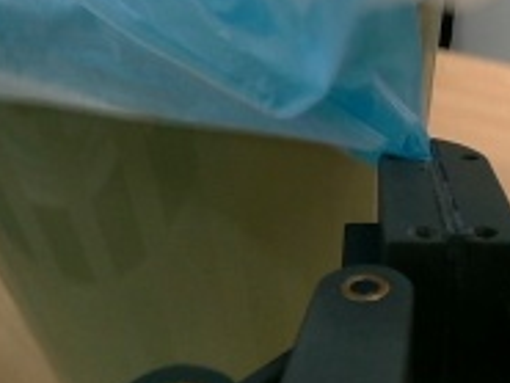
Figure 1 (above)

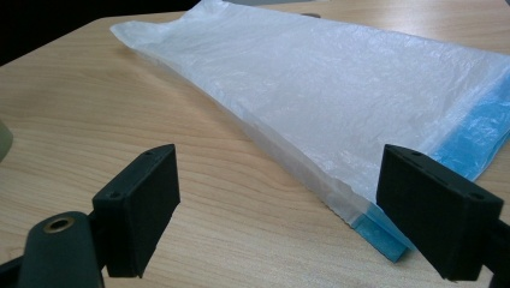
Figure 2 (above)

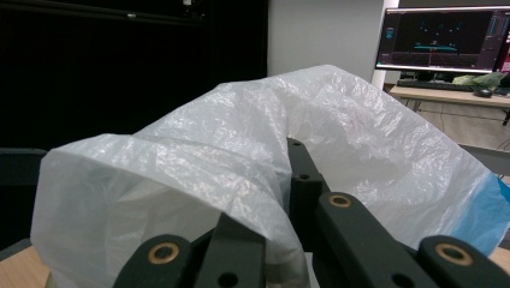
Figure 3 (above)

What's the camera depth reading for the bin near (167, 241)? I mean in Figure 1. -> About 17.5 cm.
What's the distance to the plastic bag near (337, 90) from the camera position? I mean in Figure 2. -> Estimated at 24.8 cm.
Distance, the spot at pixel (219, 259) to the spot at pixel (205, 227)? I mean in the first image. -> 1.2 cm
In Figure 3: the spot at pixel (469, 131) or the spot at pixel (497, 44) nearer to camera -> Closer: the spot at pixel (497, 44)
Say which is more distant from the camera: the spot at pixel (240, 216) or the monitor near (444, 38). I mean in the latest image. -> The monitor near (444, 38) sits farther back.
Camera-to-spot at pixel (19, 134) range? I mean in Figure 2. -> I'd estimate 29.0 cm.
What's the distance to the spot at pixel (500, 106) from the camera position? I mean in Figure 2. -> The camera is 19.1 cm from the spot at pixel (500, 106).
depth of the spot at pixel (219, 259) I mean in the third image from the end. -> Around 17.6 cm.
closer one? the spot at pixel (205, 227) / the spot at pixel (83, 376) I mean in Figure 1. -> The spot at pixel (205, 227) is closer.
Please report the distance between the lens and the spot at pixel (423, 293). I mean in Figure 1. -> The depth is 7.7 cm.
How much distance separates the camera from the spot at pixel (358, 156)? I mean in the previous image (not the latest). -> Looks like 18.1 cm.
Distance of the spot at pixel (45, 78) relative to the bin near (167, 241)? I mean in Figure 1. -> About 7.5 cm.
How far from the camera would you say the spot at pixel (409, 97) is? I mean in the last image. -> The depth is 136.5 cm.
